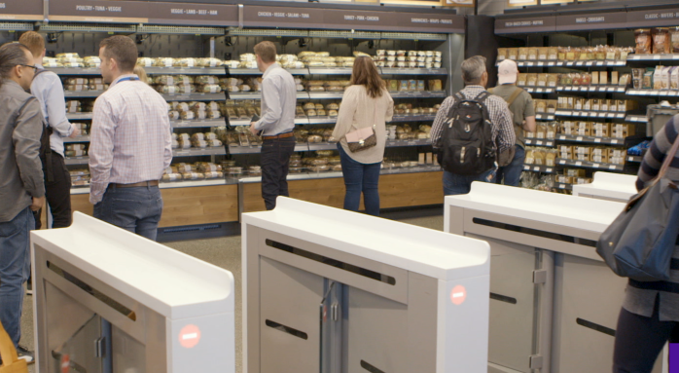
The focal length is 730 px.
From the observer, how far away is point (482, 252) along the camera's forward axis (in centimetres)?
222

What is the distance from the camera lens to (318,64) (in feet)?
26.0

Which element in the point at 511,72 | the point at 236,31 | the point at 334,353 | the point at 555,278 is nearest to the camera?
the point at 334,353

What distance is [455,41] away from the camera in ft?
29.4

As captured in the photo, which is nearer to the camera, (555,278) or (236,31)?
(555,278)

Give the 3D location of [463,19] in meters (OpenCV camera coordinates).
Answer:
(1.46, -1.97, 8.80)

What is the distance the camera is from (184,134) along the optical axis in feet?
23.9

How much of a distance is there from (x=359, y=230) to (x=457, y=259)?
517 mm

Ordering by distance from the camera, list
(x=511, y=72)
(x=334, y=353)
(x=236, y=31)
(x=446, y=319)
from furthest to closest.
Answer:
(x=236, y=31)
(x=511, y=72)
(x=334, y=353)
(x=446, y=319)

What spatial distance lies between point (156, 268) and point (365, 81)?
4.23 meters

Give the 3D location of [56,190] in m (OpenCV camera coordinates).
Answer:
(-1.76, 0.02, 4.48)

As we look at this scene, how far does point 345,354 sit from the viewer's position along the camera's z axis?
2.68 meters

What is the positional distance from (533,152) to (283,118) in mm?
3571

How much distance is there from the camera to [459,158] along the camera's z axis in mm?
4981

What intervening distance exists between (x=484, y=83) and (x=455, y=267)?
346cm

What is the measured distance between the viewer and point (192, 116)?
7308 mm

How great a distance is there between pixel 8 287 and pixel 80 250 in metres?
1.52

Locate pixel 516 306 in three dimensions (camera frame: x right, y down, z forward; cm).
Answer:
(79, 53, 336)

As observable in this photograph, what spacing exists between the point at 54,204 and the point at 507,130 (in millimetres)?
3025

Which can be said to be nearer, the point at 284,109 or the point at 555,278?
the point at 555,278

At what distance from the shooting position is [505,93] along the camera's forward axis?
6.07 metres

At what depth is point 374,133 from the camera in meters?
6.13

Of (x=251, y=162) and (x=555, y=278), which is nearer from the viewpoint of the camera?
(x=555, y=278)
